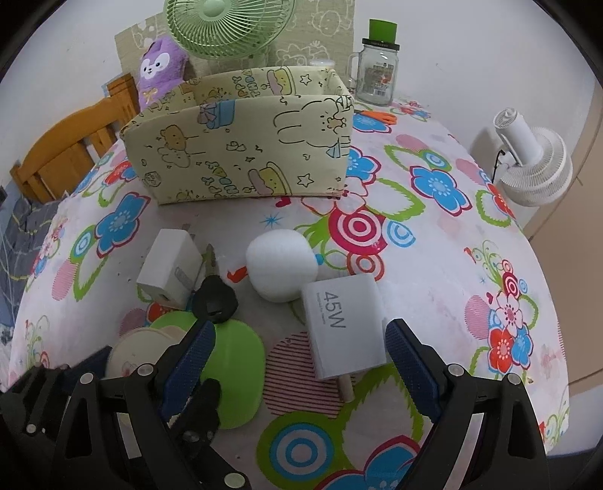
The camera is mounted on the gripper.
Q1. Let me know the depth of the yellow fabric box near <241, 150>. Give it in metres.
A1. 0.160 metres

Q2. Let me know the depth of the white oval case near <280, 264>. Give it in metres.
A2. 0.152 metres

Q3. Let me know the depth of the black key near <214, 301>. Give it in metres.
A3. 0.143 metres

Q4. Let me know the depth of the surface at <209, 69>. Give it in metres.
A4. 0.389 metres

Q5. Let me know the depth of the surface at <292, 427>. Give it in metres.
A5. 0.109 metres

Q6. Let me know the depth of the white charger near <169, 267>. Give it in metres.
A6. 0.130 metres

